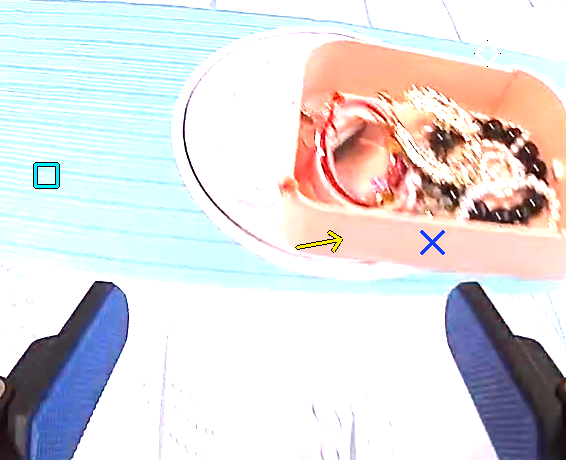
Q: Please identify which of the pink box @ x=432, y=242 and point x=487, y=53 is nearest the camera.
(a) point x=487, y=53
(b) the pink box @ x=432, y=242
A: b
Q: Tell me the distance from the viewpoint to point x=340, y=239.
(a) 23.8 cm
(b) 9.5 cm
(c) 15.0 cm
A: a
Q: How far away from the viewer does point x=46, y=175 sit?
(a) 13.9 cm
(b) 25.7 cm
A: b
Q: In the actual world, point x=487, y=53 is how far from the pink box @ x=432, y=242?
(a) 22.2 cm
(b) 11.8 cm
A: a
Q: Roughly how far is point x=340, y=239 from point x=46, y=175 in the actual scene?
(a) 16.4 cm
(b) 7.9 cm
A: a
